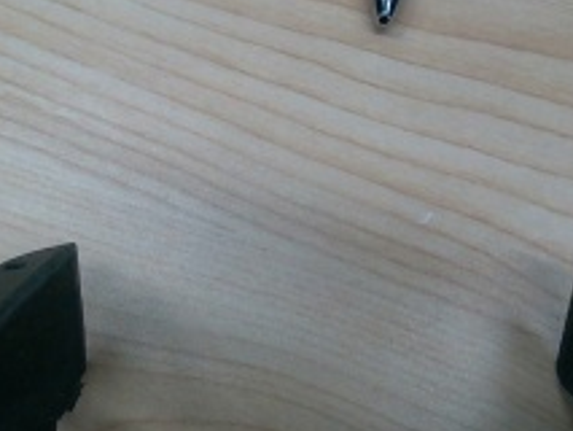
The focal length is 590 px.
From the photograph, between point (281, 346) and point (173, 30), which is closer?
point (281, 346)

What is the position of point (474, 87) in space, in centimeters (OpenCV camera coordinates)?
(4.2, -2.8, 13.3)

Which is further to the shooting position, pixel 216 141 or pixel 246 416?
pixel 216 141

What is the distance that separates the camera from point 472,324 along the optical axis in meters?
0.107

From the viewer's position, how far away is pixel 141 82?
0.132 metres

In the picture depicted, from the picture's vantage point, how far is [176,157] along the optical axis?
12.2 centimetres

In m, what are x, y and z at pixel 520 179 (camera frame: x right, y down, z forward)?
(0.047, -0.007, 0.121)

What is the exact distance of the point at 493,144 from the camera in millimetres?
125

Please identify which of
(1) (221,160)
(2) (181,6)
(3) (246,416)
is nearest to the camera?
(3) (246,416)

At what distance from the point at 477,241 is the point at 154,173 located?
0.065 metres

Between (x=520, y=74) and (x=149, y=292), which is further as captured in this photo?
(x=520, y=74)

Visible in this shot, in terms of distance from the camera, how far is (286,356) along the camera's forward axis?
4.10 inches

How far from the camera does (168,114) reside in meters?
0.127

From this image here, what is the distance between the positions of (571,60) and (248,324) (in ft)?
0.317

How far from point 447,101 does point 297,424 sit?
0.077m

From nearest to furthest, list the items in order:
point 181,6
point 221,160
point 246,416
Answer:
point 246,416, point 221,160, point 181,6

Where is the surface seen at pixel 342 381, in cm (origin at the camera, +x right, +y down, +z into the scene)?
(1.0, 2.9, 10.3)

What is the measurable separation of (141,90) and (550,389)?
102 mm

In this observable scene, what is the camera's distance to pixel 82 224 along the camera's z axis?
4.49 inches

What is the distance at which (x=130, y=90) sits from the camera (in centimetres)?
13.1

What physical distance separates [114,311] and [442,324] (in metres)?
0.061

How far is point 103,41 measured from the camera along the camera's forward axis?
5.44 inches
